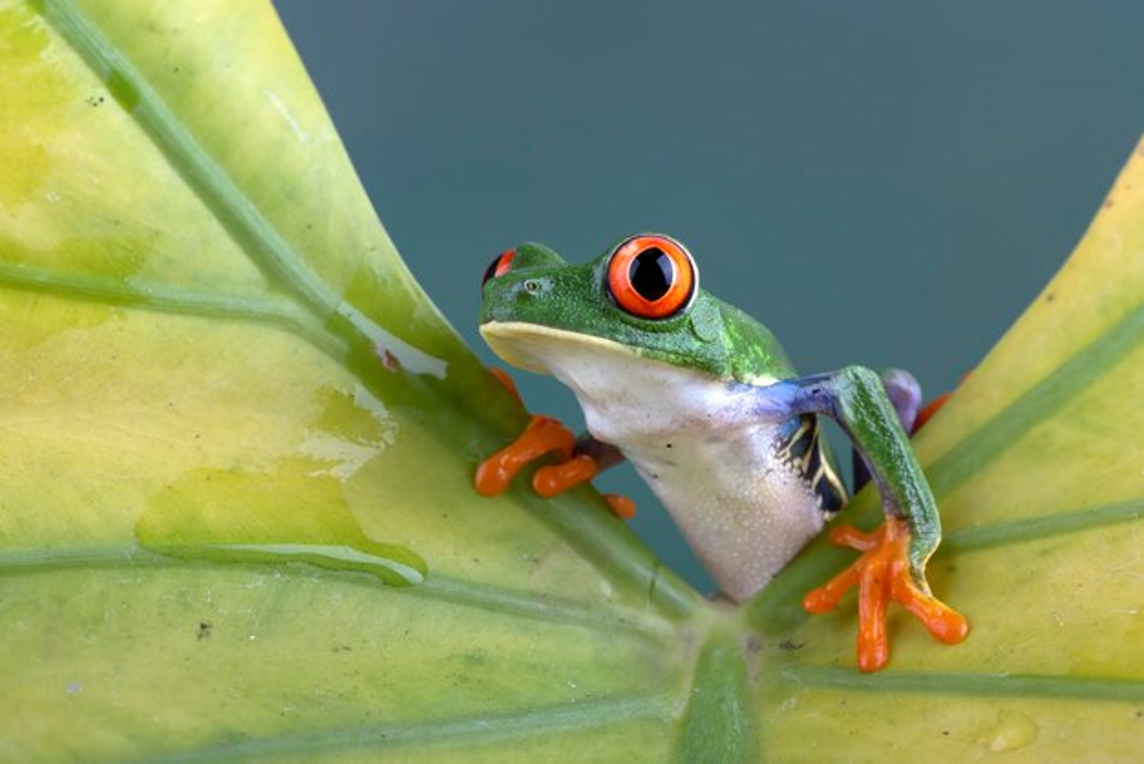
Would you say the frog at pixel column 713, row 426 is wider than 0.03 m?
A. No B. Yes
A
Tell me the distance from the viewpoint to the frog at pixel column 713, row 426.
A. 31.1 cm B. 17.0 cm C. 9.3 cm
B
